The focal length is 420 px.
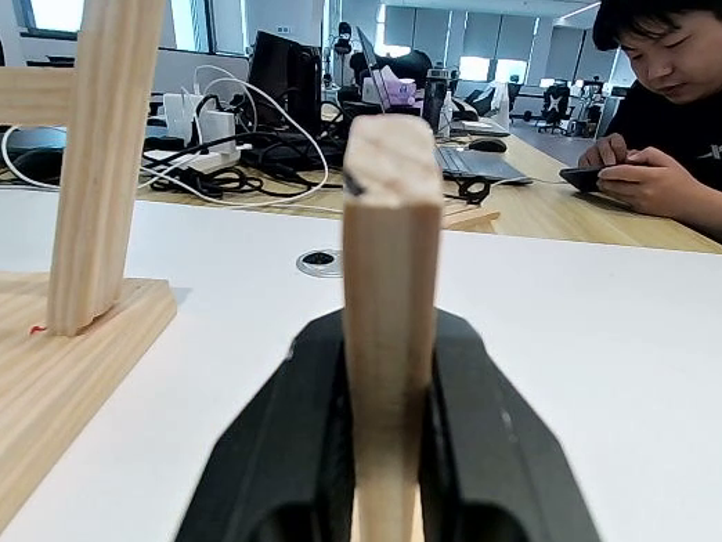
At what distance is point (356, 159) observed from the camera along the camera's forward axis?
6.3 cm

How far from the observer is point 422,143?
67 mm

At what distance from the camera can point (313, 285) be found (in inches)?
10.73

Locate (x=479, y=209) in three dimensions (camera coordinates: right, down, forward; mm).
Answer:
(147, -76, 516)

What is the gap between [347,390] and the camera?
0.220 ft

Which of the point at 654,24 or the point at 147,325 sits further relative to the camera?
the point at 654,24

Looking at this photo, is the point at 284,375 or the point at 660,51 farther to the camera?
the point at 660,51

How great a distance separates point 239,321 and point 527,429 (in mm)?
199

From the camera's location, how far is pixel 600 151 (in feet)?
2.237

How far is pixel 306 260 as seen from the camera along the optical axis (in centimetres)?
30.3

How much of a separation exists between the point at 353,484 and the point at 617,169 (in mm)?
656

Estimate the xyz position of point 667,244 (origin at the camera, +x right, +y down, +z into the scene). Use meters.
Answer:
(0.345, -0.030, 0.455)

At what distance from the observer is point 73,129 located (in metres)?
0.190

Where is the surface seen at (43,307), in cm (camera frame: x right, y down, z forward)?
(-15.7, 1.9, 21.8)

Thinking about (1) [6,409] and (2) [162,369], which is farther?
(2) [162,369]

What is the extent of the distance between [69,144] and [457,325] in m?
0.195

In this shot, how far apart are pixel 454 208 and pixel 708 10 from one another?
0.457 metres

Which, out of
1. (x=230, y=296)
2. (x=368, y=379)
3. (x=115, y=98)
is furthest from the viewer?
(x=230, y=296)

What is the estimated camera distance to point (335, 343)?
72mm

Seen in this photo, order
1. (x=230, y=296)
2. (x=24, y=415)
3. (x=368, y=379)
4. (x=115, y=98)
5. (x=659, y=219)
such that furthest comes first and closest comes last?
(x=659, y=219), (x=230, y=296), (x=115, y=98), (x=24, y=415), (x=368, y=379)

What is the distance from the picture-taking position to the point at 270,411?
6.1 centimetres

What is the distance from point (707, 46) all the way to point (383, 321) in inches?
31.06

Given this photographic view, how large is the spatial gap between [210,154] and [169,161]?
59 millimetres
